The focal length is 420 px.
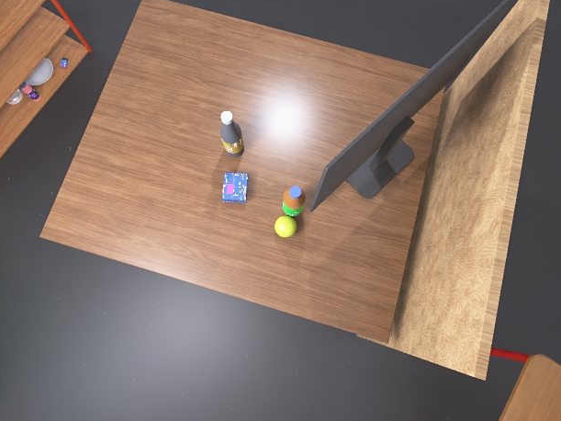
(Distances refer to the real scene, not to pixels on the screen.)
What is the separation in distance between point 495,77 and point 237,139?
0.687m

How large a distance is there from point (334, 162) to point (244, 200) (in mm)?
526

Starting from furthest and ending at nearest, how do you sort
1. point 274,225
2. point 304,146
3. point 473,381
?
point 473,381 → point 304,146 → point 274,225

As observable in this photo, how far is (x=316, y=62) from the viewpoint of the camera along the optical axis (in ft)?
4.560

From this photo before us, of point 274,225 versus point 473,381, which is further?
point 473,381

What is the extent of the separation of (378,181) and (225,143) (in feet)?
1.567

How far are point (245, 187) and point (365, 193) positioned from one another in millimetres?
365

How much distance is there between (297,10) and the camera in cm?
219.0

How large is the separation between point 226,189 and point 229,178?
35 millimetres

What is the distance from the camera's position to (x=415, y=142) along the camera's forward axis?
1332mm

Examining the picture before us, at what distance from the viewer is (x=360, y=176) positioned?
1.293 meters

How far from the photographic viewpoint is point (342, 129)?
4.390 feet

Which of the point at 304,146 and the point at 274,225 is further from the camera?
the point at 304,146

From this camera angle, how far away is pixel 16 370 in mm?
1781

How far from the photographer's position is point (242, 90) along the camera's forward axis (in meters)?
1.364

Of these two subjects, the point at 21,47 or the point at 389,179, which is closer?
the point at 389,179

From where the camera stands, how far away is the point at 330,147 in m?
1.324

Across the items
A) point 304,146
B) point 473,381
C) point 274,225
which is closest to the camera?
point 274,225

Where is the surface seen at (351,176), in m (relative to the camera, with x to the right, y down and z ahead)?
(0.217, -0.104, 1.293)

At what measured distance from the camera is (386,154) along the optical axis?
116.3cm

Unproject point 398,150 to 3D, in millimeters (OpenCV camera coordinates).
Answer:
(366, -188, 1314)

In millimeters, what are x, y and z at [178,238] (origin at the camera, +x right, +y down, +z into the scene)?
(-304, 83, 1253)

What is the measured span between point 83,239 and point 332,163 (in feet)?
2.788
